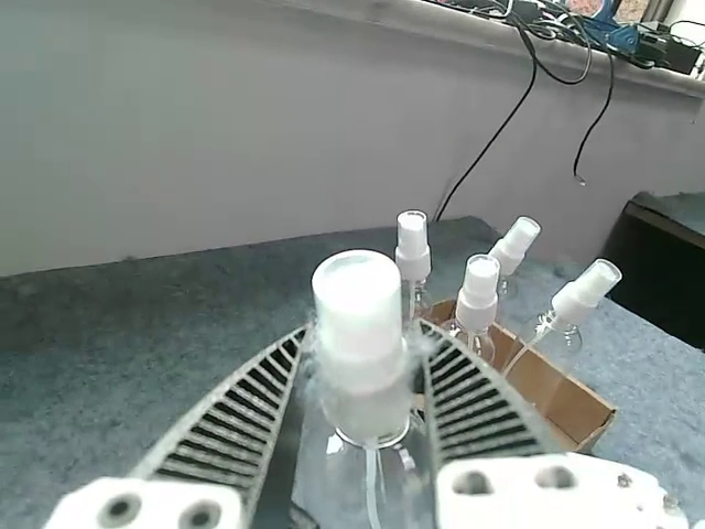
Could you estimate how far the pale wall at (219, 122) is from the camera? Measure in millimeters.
461 mm

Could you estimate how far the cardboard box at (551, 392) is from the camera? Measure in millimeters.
370 mm

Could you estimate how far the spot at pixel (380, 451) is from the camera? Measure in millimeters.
133 mm

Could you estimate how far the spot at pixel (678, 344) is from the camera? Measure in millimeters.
571 mm

